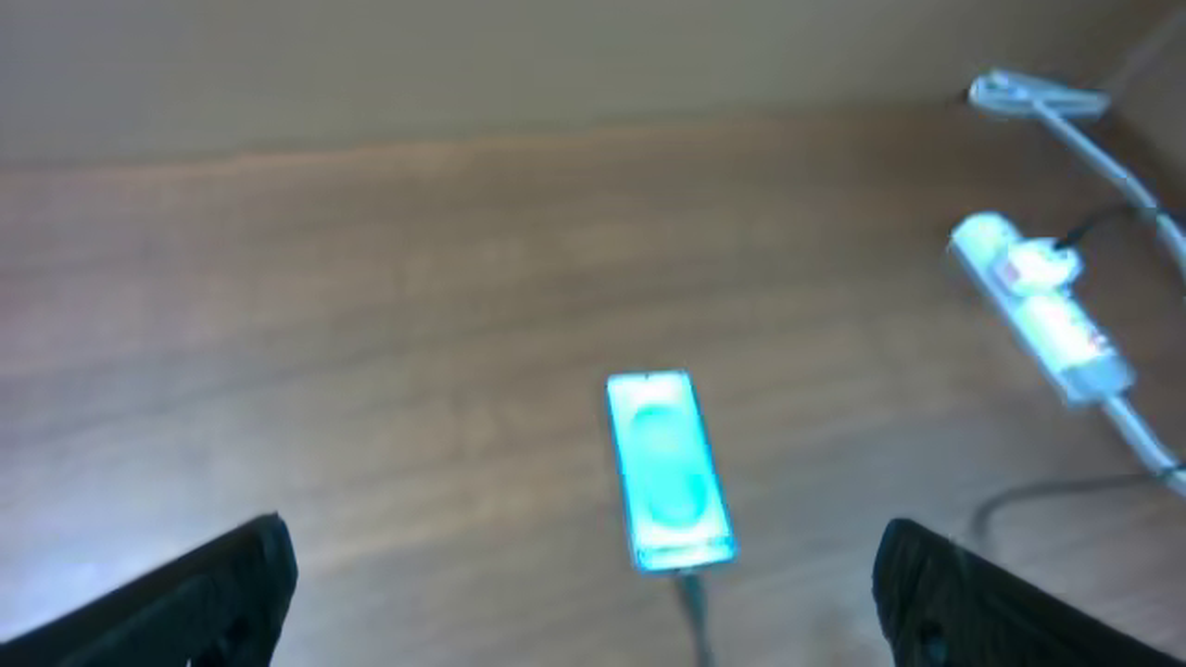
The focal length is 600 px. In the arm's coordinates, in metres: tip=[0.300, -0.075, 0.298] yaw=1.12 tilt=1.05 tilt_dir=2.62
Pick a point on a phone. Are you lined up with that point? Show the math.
Phone: pixel (673, 497)
Spot straight below the gripper: below the picture
Offset right in the picture ~ 0.096 m
Offset up in the picture ~ 0.118 m
Picture right, in the arm's axes = (cos(yaw), sin(yaw)) = (cos(1.12), sin(1.12)) = (0.436, 0.900)
Picture up, in the arm's axes = (-sin(yaw), cos(yaw)) = (-0.900, 0.436)
Move = offset right * picture right + offset up * picture up = 0.096 * (0.436, 0.900) + 0.118 * (-0.900, 0.436) = (-0.064, 0.138) m
Target = tip + move = (0.300, -0.075) + (-0.064, 0.138) = (0.236, 0.063) m
Distance to move = sqrt((-0.064)**2 + 0.138**2) = 0.152 m
Lined up (within 0.02 m)? 0.152 >= 0.02, so no
